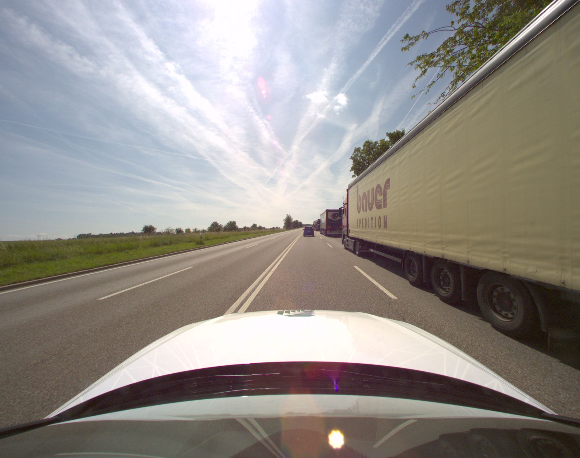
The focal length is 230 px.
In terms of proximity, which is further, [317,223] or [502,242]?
[317,223]

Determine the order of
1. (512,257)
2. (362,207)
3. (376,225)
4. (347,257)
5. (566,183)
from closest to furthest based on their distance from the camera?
(566,183), (512,257), (376,225), (362,207), (347,257)

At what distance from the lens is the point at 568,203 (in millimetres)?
2291

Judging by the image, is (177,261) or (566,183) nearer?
(566,183)

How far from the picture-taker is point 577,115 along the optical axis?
2204mm

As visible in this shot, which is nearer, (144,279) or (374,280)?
(374,280)

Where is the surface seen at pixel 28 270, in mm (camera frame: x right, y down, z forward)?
(-8834, 1371, 7825)

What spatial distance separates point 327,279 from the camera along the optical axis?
6579 mm

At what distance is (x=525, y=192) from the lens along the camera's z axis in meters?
2.75

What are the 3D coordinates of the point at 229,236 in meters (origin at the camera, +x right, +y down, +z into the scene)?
(-7.86, 0.95, 29.70)

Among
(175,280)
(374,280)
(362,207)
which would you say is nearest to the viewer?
(374,280)

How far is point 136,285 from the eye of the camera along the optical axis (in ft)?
20.9

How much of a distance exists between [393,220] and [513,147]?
4054mm

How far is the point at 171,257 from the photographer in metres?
12.2

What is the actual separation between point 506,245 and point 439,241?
4.86ft

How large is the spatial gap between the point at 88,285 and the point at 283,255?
780 cm

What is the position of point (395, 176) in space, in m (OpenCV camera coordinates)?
(3.11, -1.54, 6.64)

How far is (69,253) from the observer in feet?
33.6

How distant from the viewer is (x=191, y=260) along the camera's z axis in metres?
11.1

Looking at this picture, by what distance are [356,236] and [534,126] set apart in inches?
362

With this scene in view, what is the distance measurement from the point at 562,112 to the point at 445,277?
302 cm

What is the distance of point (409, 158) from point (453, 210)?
2179mm

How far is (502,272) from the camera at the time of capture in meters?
3.13
